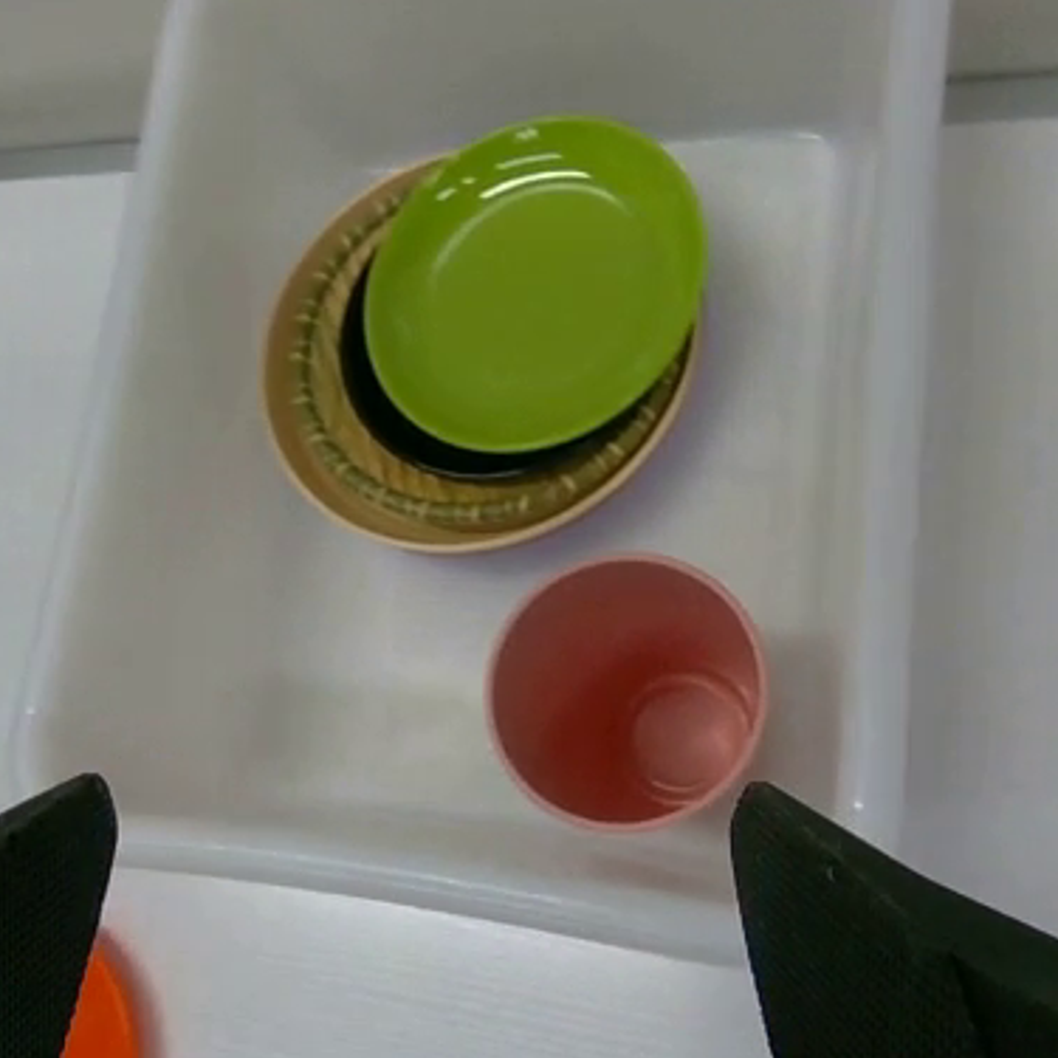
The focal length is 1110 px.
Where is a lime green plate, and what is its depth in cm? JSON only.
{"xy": [534, 280], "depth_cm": 47.5}
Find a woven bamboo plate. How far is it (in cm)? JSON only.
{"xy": [385, 497], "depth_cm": 47.8}
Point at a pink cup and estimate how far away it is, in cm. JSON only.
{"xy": [627, 684], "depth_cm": 44.1}
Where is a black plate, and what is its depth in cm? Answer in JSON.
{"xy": [376, 413], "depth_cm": 48.7}
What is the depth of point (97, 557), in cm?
42.9
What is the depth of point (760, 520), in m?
0.469
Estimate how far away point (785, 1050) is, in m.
0.124
